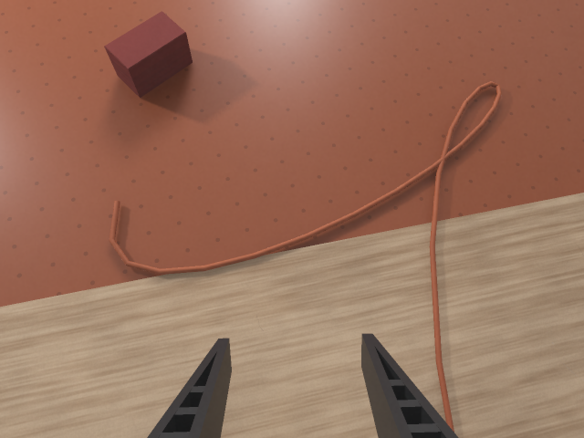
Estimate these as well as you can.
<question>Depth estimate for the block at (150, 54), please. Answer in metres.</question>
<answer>Roughly 0.259 metres from the viewpoint.</answer>
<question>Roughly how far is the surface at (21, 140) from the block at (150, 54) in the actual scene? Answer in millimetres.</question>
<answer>My estimate is 93 millimetres.</answer>
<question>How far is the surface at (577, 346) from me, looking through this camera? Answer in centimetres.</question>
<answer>Looks like 23.1 centimetres.</answer>
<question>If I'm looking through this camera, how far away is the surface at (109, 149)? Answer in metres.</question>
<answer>Roughly 0.263 metres.</answer>
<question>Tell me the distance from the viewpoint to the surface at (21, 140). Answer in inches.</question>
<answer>It's 10.3 inches away.</answer>
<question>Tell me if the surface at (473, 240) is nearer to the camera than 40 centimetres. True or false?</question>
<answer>True.</answer>
